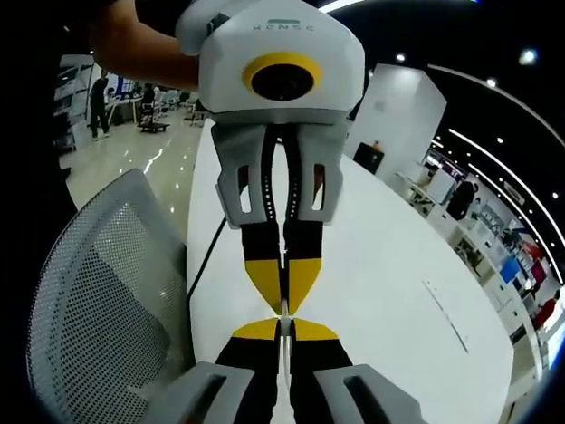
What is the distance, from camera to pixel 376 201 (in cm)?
84.6

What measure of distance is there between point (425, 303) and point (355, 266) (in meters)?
0.237

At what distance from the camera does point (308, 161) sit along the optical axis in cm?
11.5

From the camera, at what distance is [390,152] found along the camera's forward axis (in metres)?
2.275

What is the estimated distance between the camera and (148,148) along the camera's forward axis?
2.759m

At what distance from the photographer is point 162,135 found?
3.439 metres

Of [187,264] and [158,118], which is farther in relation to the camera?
[158,118]

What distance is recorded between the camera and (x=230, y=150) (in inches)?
4.51

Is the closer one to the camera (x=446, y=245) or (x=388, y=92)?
(x=446, y=245)

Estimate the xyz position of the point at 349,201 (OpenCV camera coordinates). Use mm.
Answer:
(258, -43, 712)

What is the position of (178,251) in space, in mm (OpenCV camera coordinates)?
(-186, 68, 301)

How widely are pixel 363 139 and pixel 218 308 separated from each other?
2.871 metres

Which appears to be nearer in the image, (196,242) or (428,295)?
(196,242)

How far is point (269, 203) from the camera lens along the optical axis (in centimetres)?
12.9

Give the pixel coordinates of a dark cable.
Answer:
[206,256]

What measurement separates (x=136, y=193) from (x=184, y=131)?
4.609 metres

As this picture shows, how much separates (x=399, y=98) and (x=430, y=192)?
1373 mm

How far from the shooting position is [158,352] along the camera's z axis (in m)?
0.150
